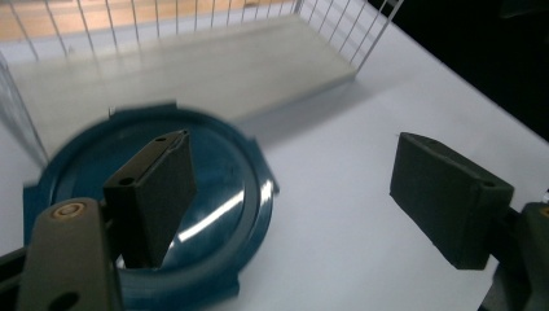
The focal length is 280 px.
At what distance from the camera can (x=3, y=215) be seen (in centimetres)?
21.1

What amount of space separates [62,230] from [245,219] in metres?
0.137

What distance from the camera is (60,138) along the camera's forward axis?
9.53 inches

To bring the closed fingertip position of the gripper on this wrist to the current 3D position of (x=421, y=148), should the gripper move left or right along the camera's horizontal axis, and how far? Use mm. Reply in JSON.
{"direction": "right", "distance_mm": 39}

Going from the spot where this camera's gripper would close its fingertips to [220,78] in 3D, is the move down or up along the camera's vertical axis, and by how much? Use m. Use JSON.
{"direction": "up", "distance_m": 0.094}

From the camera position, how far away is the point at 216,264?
0.171 m

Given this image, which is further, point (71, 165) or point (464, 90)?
point (464, 90)

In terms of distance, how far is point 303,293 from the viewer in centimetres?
23.8

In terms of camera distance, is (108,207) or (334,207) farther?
(334,207)

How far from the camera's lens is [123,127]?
205 mm

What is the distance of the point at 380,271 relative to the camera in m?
0.268

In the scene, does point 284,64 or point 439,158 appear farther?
point 284,64

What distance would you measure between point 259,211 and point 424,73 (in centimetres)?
45.6

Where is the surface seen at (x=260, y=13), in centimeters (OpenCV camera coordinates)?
(-2.2, -22.5, 44.4)

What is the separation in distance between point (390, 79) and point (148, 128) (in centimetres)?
39.3

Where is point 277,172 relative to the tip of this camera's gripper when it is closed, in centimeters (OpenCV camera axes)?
(-0.7, 1.6, 18.7)

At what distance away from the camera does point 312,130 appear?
348mm

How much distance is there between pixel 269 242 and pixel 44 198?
168mm

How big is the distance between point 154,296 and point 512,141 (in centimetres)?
55.1

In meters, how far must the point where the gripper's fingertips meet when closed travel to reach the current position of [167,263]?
0.108

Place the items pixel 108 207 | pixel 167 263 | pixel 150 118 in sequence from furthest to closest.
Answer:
pixel 150 118 → pixel 167 263 → pixel 108 207

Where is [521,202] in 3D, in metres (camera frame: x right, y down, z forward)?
(0.332, 0.063, 0.375)

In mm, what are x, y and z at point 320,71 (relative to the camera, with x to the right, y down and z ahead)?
(64, -118, 395)

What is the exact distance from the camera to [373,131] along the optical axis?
1.241ft

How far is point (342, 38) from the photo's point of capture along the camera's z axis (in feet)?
1.593

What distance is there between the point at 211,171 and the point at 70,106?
16.7 cm

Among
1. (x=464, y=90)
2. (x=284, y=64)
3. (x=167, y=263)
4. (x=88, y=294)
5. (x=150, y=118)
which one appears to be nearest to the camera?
(x=88, y=294)
